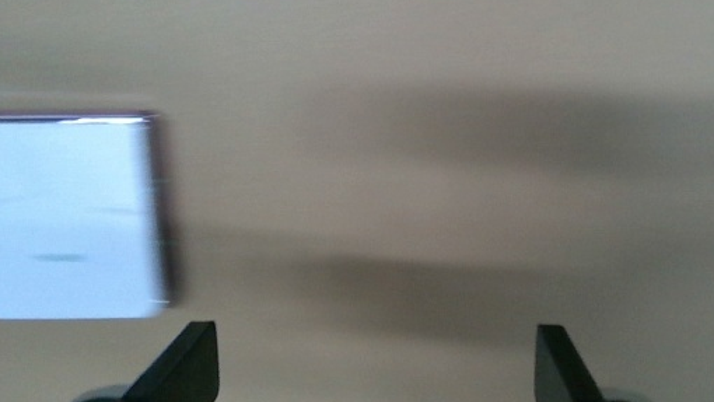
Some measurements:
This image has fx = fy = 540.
Query: What is the lateral distance, with direction, from the gripper tips to the phone at column 67, row 222?
Result: left 12.6cm
Query: What's the approach-axis offset to the phone at column 67, row 222 from the fingertips?
Result: approx. 5.1cm
